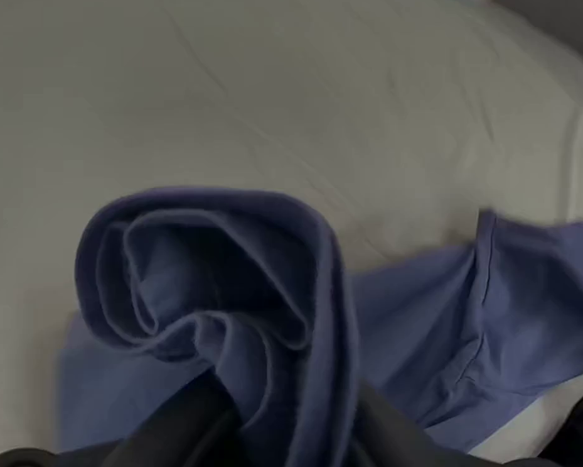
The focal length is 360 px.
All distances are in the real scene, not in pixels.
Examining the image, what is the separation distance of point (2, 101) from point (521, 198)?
1.930 ft

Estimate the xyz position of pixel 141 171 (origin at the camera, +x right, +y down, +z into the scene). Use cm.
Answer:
(-12.1, -4.8, 26.7)

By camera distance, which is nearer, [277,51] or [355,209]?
[355,209]

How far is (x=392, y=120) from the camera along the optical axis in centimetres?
38.1

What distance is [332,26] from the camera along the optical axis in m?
0.509

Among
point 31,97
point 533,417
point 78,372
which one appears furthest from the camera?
point 31,97

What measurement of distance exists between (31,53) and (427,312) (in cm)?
51.0

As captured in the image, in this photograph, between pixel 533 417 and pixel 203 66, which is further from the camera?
pixel 203 66

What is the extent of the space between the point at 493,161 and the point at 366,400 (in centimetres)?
40.1

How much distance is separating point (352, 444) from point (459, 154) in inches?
14.80

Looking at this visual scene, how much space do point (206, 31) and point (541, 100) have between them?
0.622 m

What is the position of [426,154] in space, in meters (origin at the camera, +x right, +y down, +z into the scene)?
(0.146, -0.082, 0.359)

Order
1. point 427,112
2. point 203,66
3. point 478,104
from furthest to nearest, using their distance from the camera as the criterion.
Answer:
point 478,104, point 427,112, point 203,66

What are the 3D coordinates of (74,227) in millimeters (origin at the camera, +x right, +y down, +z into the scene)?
(-156, -1, 227)

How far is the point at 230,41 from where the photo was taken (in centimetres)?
41.3

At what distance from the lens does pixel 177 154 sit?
285mm

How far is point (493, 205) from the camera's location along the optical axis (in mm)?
338

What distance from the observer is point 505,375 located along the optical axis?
0.220m

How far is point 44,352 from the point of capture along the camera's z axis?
0.177 metres

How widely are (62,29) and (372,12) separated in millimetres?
558

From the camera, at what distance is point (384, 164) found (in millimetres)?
334

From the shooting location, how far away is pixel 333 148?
1.084ft

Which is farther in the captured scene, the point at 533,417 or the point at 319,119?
the point at 319,119
